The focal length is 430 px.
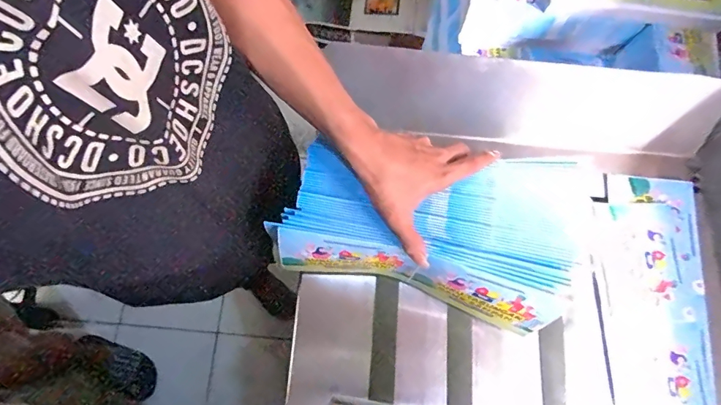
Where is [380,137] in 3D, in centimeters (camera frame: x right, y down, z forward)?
(1.9, -6.2, 41.0)

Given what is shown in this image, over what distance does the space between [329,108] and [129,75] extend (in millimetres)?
165

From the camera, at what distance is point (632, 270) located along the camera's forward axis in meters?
0.58

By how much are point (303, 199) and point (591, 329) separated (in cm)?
41.4

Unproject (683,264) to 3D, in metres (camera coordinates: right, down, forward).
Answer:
(0.442, 0.085, 0.588)

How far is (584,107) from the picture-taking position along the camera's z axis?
61.0cm

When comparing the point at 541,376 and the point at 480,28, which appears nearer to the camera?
the point at 541,376

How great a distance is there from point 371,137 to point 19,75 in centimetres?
26.0

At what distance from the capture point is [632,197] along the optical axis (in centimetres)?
61.6

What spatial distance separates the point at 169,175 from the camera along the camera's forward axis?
355 millimetres

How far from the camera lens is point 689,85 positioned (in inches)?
23.10

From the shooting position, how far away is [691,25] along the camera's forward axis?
78.0cm

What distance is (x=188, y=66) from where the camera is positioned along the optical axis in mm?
341

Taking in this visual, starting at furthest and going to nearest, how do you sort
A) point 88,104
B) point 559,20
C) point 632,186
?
1. point 559,20
2. point 632,186
3. point 88,104

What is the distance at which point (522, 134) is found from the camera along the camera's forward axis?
2.093 feet

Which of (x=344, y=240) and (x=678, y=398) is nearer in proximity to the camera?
(x=344, y=240)

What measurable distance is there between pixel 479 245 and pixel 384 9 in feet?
4.54

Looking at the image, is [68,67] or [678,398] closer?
[68,67]

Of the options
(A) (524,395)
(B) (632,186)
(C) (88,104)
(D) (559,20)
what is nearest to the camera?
(C) (88,104)

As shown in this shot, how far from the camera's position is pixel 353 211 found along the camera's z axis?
0.45 meters

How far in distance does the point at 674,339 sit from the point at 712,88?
34.5cm

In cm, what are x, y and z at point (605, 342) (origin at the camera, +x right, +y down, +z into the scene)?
(32.2, 18.4, 56.5)

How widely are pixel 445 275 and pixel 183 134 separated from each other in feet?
0.98
